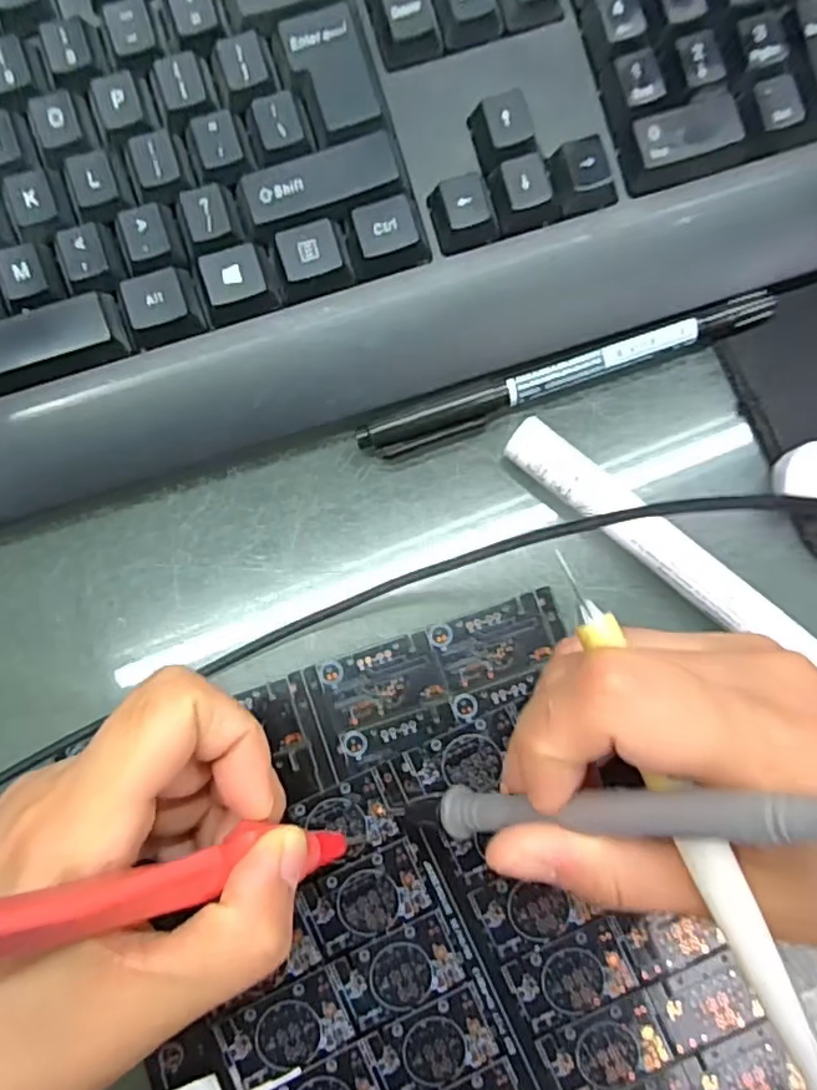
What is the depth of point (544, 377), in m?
0.240
